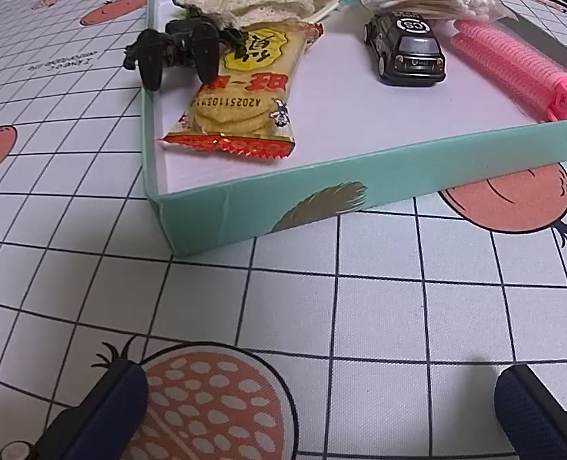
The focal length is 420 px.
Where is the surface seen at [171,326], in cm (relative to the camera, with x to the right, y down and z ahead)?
(-3.4, 2.9, 12.1)

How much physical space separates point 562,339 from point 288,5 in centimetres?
19.3

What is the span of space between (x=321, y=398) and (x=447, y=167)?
91mm

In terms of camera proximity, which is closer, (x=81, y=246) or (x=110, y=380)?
(x=110, y=380)

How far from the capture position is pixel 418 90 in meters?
0.190

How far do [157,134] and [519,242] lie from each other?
0.501 feet

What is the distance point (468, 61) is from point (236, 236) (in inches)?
6.79

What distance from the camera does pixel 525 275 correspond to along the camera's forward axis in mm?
125

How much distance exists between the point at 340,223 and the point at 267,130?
4.4cm

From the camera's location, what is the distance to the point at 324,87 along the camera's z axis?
0.193 m

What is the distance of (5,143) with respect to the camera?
0.633ft

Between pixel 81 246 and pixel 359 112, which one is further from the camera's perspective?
pixel 359 112

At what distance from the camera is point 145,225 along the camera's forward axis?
14.7 cm

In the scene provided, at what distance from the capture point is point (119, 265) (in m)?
0.137

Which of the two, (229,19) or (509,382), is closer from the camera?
(509,382)

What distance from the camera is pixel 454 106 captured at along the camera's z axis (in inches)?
7.13

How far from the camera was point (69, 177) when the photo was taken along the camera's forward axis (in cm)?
16.8

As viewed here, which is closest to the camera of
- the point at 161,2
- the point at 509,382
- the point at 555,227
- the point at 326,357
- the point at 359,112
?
the point at 509,382

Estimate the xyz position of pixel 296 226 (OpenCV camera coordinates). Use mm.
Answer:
(4, -1, 143)

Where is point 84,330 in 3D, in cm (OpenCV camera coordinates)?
(-6.5, 3.2, 12.1)

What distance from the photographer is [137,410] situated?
0.326 feet

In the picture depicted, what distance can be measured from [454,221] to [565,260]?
0.046 metres

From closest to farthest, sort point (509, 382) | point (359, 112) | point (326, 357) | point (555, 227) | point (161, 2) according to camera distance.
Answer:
1. point (509, 382)
2. point (326, 357)
3. point (555, 227)
4. point (359, 112)
5. point (161, 2)
